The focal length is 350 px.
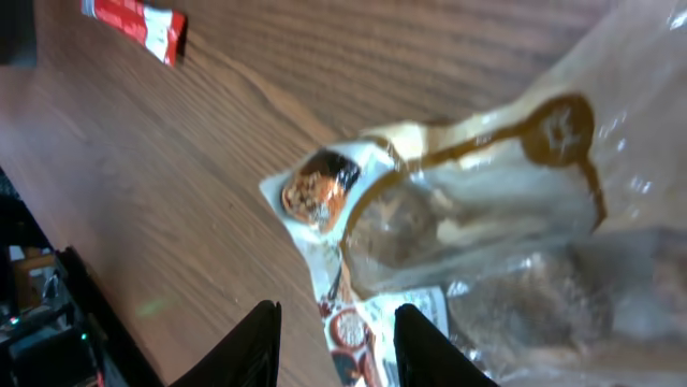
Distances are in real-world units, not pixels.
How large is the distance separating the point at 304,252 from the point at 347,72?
0.100 m

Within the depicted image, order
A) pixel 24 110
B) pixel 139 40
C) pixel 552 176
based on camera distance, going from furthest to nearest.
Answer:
1. pixel 24 110
2. pixel 139 40
3. pixel 552 176

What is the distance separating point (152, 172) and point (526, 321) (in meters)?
0.299

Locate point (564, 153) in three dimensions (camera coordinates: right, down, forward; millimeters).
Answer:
(78, -14, 121)

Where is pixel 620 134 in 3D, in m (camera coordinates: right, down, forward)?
(0.090, -0.018, 0.111)

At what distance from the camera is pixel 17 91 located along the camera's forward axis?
0.499 meters

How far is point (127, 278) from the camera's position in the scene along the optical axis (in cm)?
38.8

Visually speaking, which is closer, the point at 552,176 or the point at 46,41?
the point at 552,176

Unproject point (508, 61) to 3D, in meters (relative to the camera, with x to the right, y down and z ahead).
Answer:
(0.061, -0.047, 0.126)

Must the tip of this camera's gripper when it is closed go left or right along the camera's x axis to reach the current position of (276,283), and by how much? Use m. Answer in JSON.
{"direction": "left", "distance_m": 0.042}

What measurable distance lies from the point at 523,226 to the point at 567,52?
0.063m

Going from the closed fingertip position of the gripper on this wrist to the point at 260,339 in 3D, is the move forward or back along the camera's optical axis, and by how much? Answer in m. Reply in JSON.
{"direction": "back", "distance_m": 0.019}

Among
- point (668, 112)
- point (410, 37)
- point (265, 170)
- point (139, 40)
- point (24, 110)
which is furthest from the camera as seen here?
point (24, 110)

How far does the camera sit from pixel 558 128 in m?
0.120

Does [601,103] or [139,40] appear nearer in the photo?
[601,103]

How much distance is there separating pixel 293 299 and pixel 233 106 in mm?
129

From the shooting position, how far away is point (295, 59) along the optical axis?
0.184 meters

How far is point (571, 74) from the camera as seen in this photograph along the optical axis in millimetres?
115

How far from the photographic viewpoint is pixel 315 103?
7.17 inches

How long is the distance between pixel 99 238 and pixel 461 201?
0.440 m

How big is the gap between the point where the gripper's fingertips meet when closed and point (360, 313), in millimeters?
98

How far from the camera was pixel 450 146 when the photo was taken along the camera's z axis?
14.3cm

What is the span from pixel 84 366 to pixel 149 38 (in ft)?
1.251

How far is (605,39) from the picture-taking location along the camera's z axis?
0.356 feet

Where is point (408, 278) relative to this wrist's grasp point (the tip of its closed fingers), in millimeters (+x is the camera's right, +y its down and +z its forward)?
(33, 7, 73)

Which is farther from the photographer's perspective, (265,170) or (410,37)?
(265,170)

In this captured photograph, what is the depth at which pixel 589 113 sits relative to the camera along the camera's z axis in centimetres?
11.5
